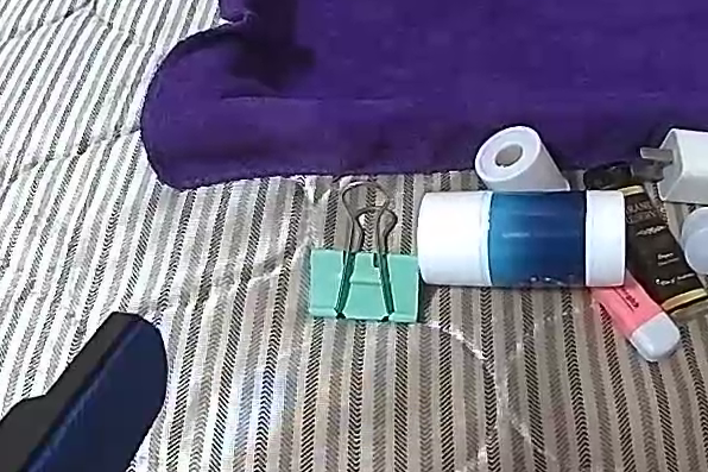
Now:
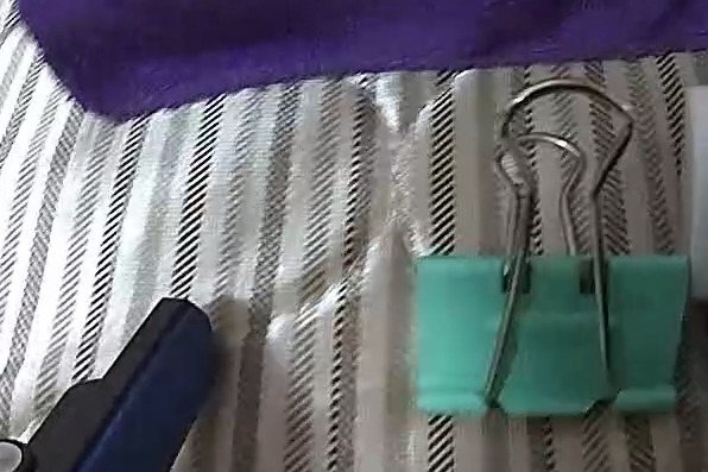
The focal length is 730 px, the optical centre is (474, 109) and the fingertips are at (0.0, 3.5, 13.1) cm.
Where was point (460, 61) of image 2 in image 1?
[341, 173]
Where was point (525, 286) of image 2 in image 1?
[354, 263]
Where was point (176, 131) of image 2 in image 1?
[210, 195]
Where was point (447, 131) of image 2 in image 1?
[335, 203]
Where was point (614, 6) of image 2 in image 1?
[413, 150]
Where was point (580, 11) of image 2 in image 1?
[396, 152]
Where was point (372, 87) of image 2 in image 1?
[302, 181]
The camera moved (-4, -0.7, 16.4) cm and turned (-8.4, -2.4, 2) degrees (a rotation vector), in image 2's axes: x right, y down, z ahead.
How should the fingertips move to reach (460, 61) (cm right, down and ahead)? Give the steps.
In image 1: (341, 173)
Lens distortion: small
Without the rotation = (341, 173) rotated by (8.4, 2.4, -2) degrees = (373, 70)
Shift in x = 373 - 460 = -87 px
Pixels from centre = 373 - 474 = -101 px
Depth = (focal length × move right - pixels from centre × move ahead) / shift = (730 × (-4) - (-101) × 16.4) / (-87) = (-2920 - (-1656.4)) / (-87) = -1263.6 / (-87) = 14.5 cm
Right of the camera = (x - centre x) × depth / focal length = (460 - 474) × 14.5 / 730 = -0.3 cm
Down from the camera = (y - centre y) × depth / focal length = (61 - 109) × 14.5 / 730 = -1.0 cm
From the fingertips = (right, down, depth) - fingertips = (-0.3, -1.0, 14.5) - (0.0, 3.5, 13.1) = (-0.3, -4.5, 1.4) cm
Is that point where the fingertips would close? no
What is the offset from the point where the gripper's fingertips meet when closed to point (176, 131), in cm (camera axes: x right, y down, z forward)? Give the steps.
In image 1: (210, 195)
Lens distortion: too large to triangulate
Depth by eye ≈ 13.6 cm
Right of the camera ≈ -5.9 cm
Down from the camera ≈ 0.4 cm
From the fingertips = (right, down, depth) - fingertips = (-5.9, 0.4, 13.6) - (0.0, 3.5, 13.1) = (-5.9, -3.1, 0.5) cm
Is that point where the fingertips would close? no
